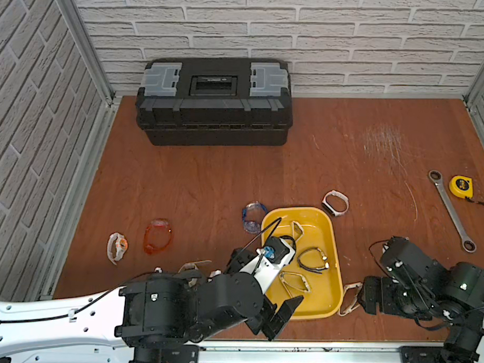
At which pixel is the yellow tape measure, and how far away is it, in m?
(462, 186), 0.995 m
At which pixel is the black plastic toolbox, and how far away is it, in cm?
(181, 102), 97.8 cm
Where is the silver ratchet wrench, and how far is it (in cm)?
(435, 176), 104.0 cm
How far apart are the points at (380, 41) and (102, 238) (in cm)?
91.7
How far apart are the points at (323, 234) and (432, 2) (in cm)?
67.7
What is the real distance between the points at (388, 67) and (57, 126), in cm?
96.5
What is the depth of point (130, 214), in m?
0.968
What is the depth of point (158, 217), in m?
0.962
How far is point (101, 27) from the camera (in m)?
1.079
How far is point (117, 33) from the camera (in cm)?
110.0
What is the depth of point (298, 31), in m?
1.099
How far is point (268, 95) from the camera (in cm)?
99.3
